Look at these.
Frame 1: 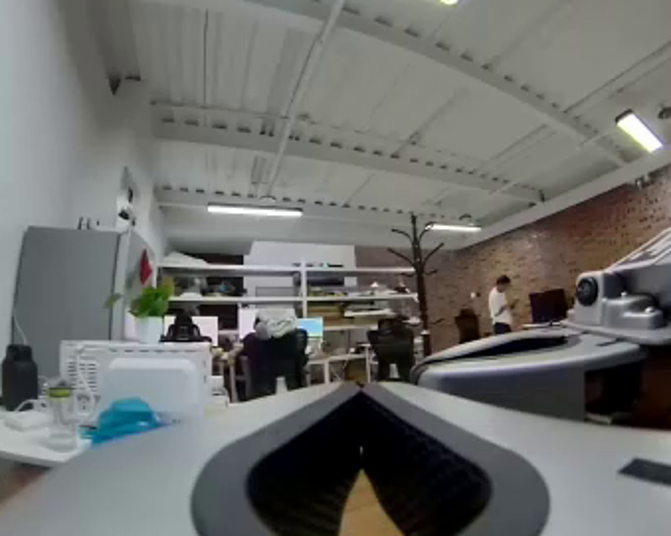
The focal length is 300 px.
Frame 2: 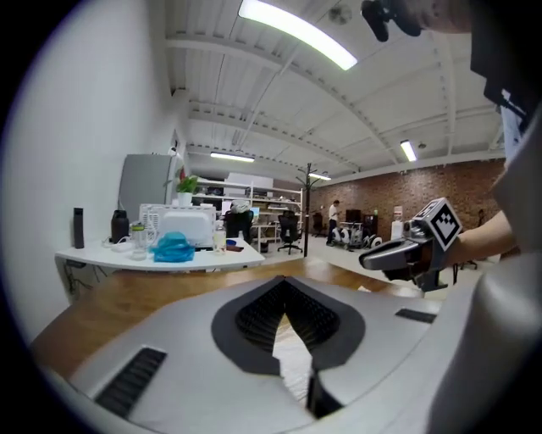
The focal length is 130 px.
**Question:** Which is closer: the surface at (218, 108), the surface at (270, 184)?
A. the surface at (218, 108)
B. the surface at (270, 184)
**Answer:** A

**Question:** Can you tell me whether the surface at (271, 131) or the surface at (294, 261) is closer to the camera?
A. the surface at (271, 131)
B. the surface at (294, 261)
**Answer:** B

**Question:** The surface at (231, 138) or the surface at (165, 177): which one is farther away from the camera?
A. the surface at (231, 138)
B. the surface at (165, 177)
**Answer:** A

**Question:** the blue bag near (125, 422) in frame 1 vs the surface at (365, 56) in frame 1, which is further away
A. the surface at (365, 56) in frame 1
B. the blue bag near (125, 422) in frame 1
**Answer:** A

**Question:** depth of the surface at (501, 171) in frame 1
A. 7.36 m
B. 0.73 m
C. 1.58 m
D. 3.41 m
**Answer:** D

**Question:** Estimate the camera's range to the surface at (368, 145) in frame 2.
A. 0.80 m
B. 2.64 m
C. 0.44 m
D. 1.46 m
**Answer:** B

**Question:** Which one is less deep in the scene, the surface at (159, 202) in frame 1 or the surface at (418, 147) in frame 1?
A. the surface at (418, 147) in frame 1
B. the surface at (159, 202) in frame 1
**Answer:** A

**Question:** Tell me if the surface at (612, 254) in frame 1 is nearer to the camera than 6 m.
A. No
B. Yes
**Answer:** B

